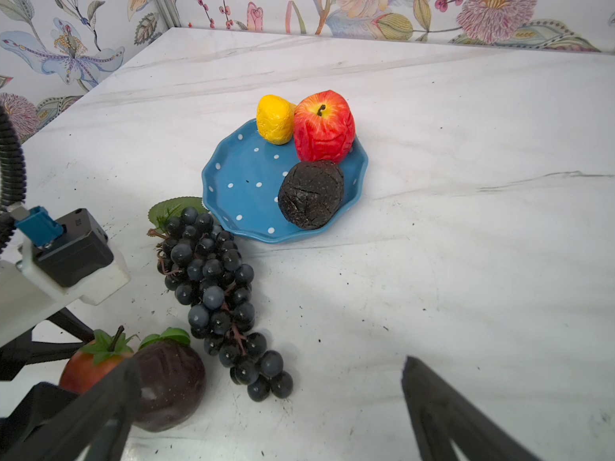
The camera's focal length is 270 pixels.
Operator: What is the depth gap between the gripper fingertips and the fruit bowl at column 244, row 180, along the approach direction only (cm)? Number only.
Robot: 26.2
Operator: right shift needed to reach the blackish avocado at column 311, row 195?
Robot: yes
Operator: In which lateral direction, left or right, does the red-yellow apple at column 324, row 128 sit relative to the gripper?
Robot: right
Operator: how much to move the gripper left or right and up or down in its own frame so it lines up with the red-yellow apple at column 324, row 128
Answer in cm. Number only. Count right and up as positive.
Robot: 5.3, 5.2
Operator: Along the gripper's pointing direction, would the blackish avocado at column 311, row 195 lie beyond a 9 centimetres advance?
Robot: yes
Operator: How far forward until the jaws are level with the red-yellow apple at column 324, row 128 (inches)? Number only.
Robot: 8.7
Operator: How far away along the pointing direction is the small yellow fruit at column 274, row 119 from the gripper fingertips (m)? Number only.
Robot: 0.274
